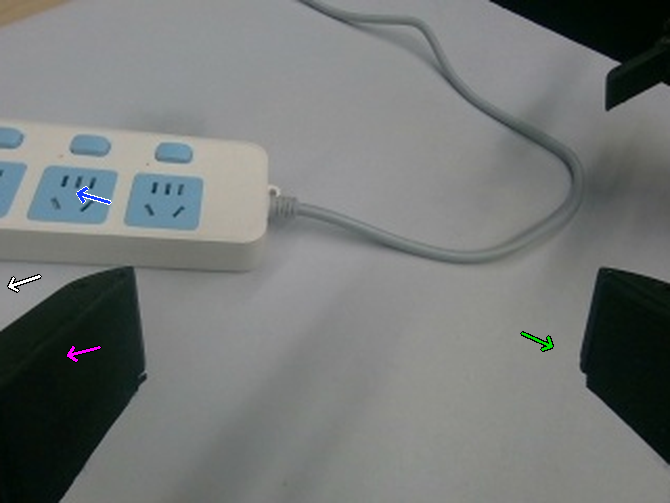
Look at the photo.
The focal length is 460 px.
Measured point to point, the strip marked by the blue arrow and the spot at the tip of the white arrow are 55 millimeters apart.
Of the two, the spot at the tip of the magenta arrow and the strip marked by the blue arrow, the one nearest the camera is the spot at the tip of the magenta arrow.
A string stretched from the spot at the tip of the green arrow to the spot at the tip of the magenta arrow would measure 253 millimeters.
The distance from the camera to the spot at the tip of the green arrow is 258 millimeters.
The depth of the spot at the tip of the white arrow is 212 millimeters.
